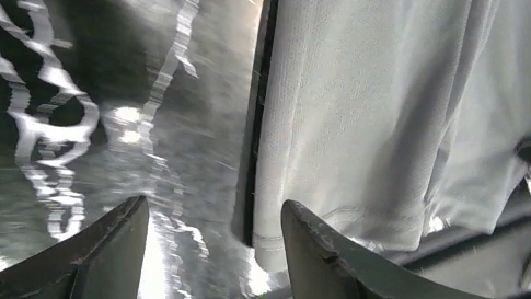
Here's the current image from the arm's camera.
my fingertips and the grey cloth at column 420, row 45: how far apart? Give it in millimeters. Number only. 140
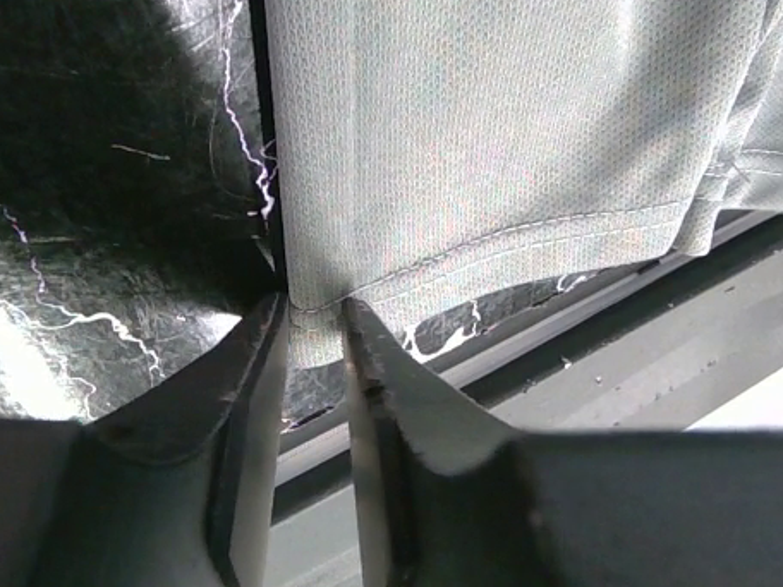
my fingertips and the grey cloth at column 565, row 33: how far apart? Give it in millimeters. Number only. 80
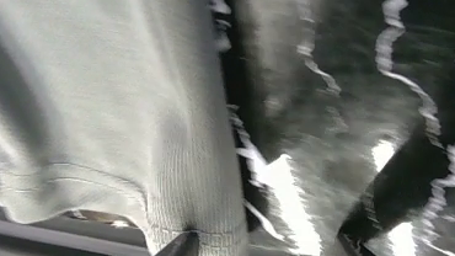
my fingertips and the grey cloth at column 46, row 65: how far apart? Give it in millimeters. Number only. 86
